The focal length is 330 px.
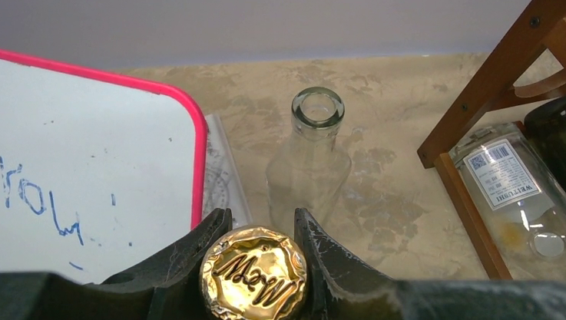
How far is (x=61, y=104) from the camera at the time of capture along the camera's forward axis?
0.670ft

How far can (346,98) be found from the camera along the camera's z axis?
507 millimetres

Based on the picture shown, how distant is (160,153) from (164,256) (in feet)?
0.402

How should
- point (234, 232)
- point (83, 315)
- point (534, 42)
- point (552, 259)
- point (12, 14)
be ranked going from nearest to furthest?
1. point (83, 315)
2. point (234, 232)
3. point (534, 42)
4. point (552, 259)
5. point (12, 14)

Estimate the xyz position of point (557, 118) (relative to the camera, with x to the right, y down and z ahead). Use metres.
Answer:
(0.337, -0.051, 0.403)

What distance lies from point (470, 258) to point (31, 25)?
66.4cm

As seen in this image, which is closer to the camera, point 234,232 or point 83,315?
point 83,315

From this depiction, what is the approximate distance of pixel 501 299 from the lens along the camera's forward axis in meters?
0.032

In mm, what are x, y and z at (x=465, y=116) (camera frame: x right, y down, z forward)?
(196, -47, 354)

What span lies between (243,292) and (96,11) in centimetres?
49.8

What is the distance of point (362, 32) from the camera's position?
1.665ft

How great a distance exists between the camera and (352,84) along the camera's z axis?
520 millimetres

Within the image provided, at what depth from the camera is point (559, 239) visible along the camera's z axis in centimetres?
34.5

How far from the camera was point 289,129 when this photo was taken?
0.481 meters

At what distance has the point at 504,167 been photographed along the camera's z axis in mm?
362

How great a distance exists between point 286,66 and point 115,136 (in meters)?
0.377

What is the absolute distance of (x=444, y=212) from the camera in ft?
1.391

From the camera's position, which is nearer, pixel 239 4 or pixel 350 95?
pixel 239 4

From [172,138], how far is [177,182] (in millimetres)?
28

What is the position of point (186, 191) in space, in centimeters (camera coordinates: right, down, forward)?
(-6.0, 2.0, 20.5)

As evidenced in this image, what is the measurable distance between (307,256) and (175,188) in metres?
0.138

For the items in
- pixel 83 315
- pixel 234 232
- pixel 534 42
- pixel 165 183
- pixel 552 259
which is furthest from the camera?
pixel 552 259

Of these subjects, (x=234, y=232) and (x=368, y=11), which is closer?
(x=234, y=232)
